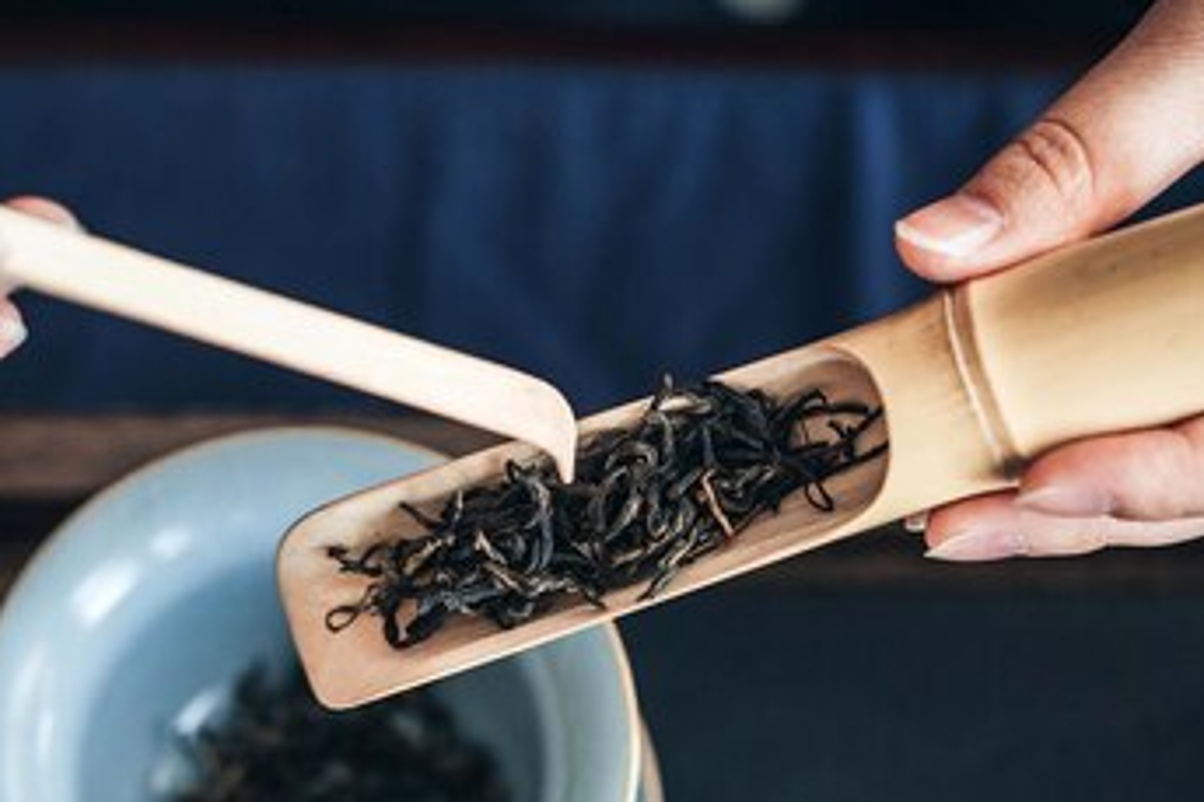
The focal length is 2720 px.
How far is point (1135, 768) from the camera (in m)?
0.455
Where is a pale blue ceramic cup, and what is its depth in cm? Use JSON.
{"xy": [180, 667], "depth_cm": 44.8}
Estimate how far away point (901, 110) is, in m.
0.521
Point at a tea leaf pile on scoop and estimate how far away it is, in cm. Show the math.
Position in the image: (607, 513)
Edge pixels: (327, 618), (873, 408)
Size in pixels = √((873 − 327)² + (618 − 408)²) = 585 px
Real size ≈ 9.0 cm
Distance from the camera = focal length × real size ÷ size in pixels = 2720 × 9.0 ÷ 585 = 41.8 cm
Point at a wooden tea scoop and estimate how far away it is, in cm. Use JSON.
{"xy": [939, 401], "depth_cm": 39.4}
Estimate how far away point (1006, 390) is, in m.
0.388
